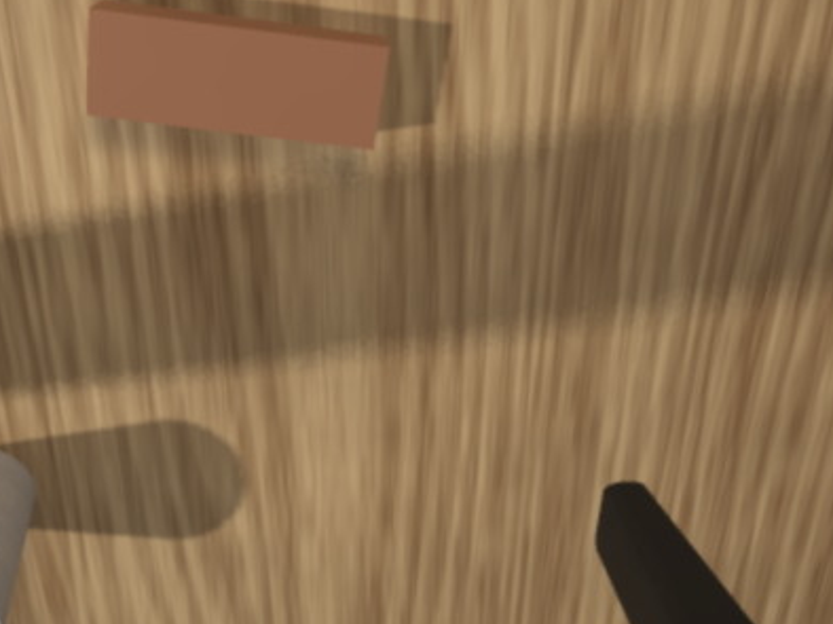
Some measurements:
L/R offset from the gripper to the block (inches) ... left by 1.0
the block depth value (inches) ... 13.7
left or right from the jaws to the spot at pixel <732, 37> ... right
